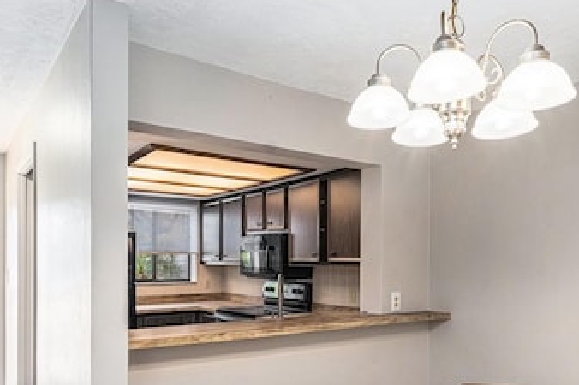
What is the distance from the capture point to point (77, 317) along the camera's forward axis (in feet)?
6.53

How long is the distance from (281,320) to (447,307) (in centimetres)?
126

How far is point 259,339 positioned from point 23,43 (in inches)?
74.4

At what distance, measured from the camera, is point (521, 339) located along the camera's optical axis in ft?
9.39

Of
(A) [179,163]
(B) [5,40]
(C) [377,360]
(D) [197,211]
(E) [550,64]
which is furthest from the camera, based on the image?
(D) [197,211]

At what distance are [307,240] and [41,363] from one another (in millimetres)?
2277

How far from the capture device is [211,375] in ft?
7.96

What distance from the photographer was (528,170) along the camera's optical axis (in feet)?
9.75

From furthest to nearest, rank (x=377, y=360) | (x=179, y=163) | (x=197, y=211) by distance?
1. (x=197, y=211)
2. (x=179, y=163)
3. (x=377, y=360)

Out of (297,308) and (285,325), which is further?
(297,308)

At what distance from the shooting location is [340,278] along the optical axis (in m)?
4.35

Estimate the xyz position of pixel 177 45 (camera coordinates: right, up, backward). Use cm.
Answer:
(-53, 68, -241)

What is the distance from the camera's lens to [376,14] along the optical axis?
7.04 ft

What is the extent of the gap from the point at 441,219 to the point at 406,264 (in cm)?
40

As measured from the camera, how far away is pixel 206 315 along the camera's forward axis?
5023 millimetres

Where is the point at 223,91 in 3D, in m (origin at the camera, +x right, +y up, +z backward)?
(-0.35, 0.51, -2.65)

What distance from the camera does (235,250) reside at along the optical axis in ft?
17.6

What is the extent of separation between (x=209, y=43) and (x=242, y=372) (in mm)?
1675

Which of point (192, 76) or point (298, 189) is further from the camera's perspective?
point (298, 189)

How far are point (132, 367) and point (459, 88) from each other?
1.85 metres

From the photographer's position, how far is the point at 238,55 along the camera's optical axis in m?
2.52

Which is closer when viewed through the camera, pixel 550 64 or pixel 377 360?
pixel 550 64

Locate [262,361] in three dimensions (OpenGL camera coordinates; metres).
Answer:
(-0.15, -0.96, -2.62)
